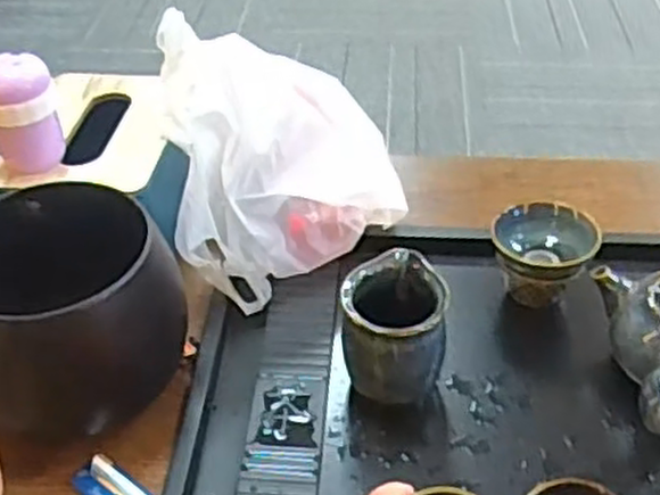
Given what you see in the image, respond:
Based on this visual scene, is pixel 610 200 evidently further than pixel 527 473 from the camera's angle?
Yes

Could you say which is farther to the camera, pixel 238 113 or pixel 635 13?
pixel 635 13

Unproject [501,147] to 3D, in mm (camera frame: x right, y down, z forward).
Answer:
(370, -217, 1910)

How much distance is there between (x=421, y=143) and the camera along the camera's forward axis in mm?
1910

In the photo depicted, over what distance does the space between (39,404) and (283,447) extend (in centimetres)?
15.5

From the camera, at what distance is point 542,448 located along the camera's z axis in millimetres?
567

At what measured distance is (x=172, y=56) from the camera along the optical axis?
654 millimetres

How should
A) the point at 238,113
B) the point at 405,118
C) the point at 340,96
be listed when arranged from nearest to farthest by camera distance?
the point at 238,113
the point at 340,96
the point at 405,118

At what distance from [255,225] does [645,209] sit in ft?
1.13

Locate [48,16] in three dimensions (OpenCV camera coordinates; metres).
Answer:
(-0.832, -0.683, 2.560)

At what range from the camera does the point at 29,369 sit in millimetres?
502

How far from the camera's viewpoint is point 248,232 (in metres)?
0.63

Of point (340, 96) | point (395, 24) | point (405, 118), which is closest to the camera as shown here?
point (340, 96)

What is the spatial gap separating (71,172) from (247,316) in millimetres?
168

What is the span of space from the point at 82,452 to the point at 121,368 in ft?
0.21

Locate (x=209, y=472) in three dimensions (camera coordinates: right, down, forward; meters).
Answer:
(-0.078, 0.146, 0.563)

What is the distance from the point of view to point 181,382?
1.950 feet

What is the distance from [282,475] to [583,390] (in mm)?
219

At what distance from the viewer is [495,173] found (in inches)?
31.13

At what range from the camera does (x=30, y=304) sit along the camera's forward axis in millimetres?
589

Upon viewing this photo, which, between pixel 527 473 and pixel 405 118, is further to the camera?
pixel 405 118

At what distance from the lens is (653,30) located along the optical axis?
7.889ft

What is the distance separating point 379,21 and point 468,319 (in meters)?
1.91
